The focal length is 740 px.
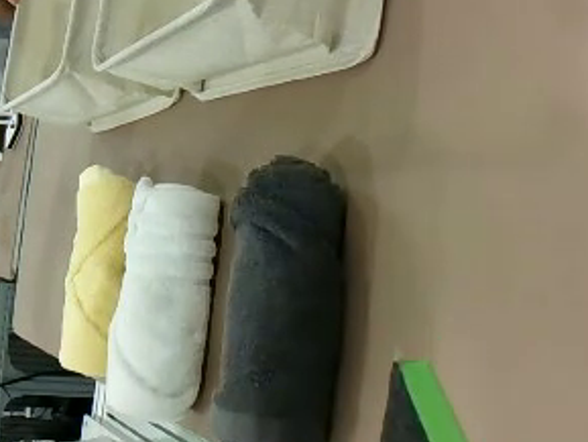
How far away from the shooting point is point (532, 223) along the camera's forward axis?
394 millimetres

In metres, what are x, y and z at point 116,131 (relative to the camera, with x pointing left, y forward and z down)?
(0.227, 0.927, -0.115)

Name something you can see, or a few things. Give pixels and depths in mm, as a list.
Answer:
- grey towel (279,310): 473 mm

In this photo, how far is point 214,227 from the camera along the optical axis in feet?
2.143

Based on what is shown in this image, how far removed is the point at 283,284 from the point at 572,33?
9.24 inches

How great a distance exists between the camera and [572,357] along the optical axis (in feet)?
1.179

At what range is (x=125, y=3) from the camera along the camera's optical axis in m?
0.682

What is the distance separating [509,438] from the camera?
0.382 metres

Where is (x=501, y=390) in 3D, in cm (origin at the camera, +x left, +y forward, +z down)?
(-11.6, 39.3, 9.3)

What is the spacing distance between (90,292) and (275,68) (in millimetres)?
327

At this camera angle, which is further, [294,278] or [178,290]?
[178,290]

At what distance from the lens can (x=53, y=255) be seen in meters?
1.065

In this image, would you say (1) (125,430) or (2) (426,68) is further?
(1) (125,430)

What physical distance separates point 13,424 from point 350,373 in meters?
1.934

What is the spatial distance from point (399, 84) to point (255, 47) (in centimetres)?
10.8

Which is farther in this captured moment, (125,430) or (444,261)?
(125,430)

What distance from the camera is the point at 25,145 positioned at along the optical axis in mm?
2040

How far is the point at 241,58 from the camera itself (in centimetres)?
55.5
